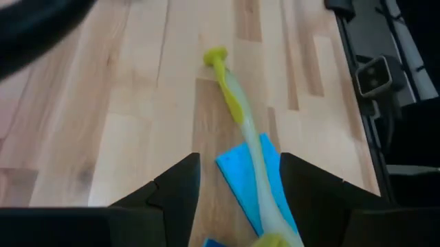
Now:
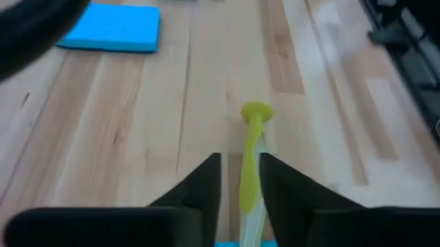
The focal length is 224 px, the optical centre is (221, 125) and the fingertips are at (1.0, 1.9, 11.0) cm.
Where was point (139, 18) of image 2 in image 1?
out of view
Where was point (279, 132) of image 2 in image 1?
[238, 68]
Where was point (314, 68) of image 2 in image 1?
[273, 22]
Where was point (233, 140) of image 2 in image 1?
[201, 70]
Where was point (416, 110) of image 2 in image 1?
[347, 64]
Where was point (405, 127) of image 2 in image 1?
[336, 75]
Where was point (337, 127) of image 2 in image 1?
[283, 69]
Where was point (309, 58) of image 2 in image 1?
[270, 14]
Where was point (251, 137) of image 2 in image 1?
[219, 71]
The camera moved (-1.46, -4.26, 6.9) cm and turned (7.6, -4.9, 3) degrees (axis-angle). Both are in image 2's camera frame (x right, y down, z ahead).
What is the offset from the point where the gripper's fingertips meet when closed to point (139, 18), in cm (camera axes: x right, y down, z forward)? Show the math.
Same point in image 1: out of view, so can't triangulate
Estimated depth ≈ 24.6 cm
Right of the camera ≈ -9.1 cm
Down from the camera ≈ -11.9 cm
Offset = (right, down, depth) - fingertips = (-9.1, -11.9, 24.6) - (1.0, 1.9, 11.0) = (-10.1, -13.8, 13.6) cm
If I closed now, would that point be between the fingertips? no
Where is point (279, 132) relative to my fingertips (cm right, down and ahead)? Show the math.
Same point in image 1: (238, 68)
Lens distortion: small
Corrected for the turn = (238, 68) rotated by (-7.6, 4.9, -3) degrees = (255, 97)
Parallax in y = 97 - 132 = -35 px
Pixels from centre = 97 - 125 = -28 px
Depth = (focal length * move down - pixels from centre * move ahead) / parallax = (224 * (-4.26) - (-28) * 6.9) / (-35) = (-954.24 - (-193.2)) / (-35) = -761.04 / (-35) = 21.7 cm
Right of the camera = (x - centre x) * depth / focal length = (279 - 221) * 21.7 / 224 = 5.6 cm
Down from the camera = (y - centre y) * depth / focal length = (132 - 125) * 21.7 / 224 = 0.7 cm
Offset = (right, down, depth) - fingertips = (5.6, 0.7, 21.7) - (1.0, 1.9, 11.0) = (4.6, -1.2, 10.7) cm
If I closed now, would that point be between the fingertips? no
